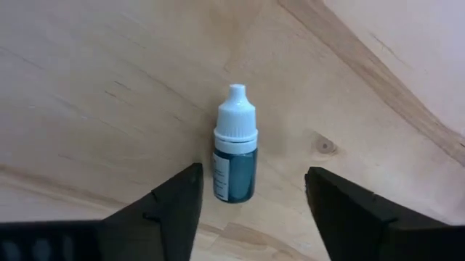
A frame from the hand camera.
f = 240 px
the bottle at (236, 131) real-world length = 50 mm
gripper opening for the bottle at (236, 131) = 17 mm
